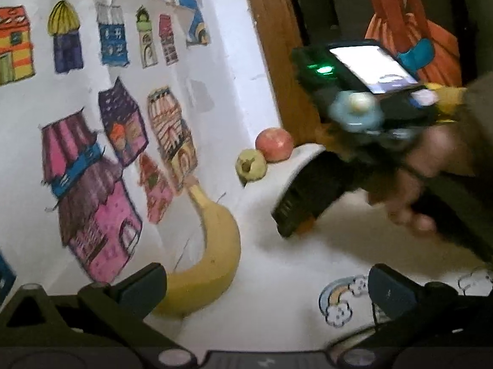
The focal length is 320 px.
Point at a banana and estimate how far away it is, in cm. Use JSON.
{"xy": [218, 248], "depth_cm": 28.4}
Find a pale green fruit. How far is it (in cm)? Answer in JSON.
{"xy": [251, 165], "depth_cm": 48.8}
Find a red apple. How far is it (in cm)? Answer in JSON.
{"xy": [274, 145], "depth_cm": 54.3}
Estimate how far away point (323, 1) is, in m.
0.719
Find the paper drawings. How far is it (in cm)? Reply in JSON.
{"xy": [95, 133], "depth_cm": 19.3}
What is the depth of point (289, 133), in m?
0.615
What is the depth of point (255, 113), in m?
0.607
